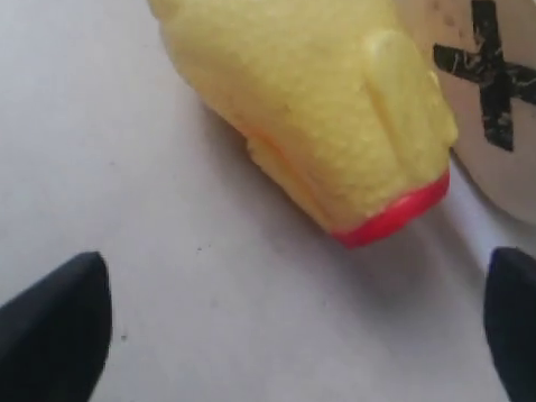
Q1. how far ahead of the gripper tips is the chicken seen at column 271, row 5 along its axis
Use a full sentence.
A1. The approach depth from the fingertips to the chicken seen at column 271, row 5 is about 7.2 centimeters.

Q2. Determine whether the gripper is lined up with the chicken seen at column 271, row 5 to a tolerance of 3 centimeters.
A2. nope

